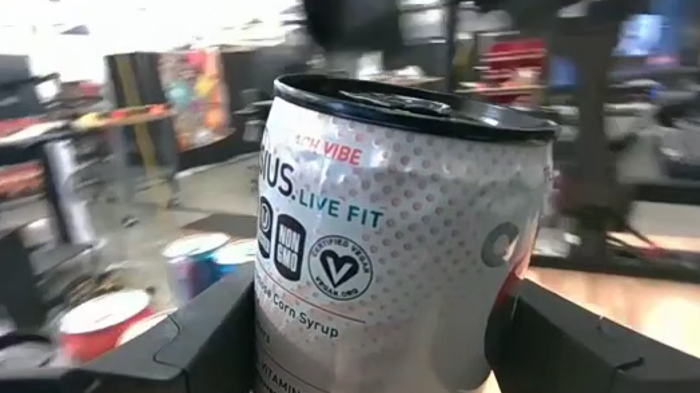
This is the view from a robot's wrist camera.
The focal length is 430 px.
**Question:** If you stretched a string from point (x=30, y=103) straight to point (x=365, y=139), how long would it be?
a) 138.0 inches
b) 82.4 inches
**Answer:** a)

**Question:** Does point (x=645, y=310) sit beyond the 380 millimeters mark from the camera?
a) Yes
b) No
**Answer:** a)

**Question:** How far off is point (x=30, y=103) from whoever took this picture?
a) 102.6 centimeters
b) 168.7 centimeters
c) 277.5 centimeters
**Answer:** c)

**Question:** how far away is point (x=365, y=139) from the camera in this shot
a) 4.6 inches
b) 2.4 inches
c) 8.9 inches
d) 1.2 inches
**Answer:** b)

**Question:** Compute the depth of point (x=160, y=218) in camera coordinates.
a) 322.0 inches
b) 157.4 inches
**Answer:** b)

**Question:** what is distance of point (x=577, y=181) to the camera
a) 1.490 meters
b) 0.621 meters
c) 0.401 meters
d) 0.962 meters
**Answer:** b)

